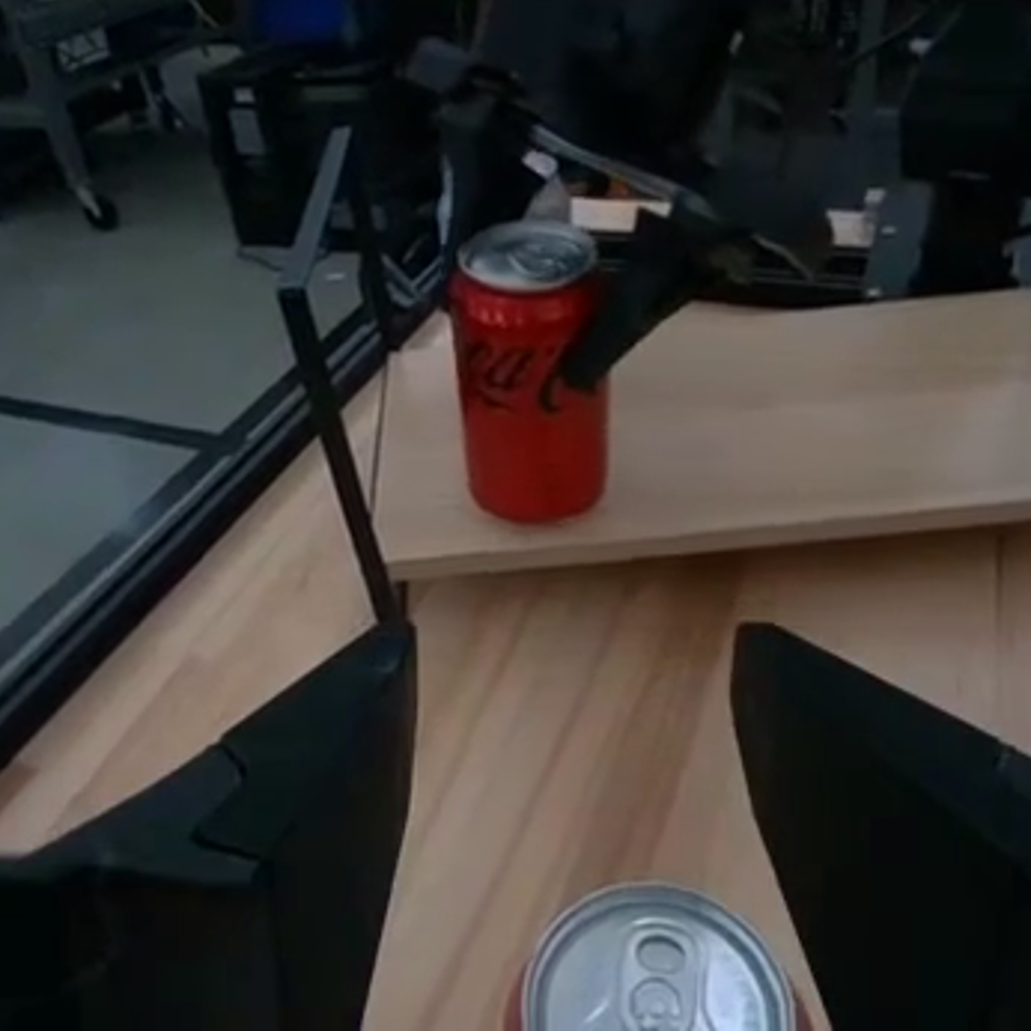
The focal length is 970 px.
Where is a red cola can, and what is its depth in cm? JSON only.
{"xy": [525, 287], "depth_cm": 36.7}
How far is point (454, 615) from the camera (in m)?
0.468
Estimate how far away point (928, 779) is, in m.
0.069
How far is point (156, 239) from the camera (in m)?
3.388
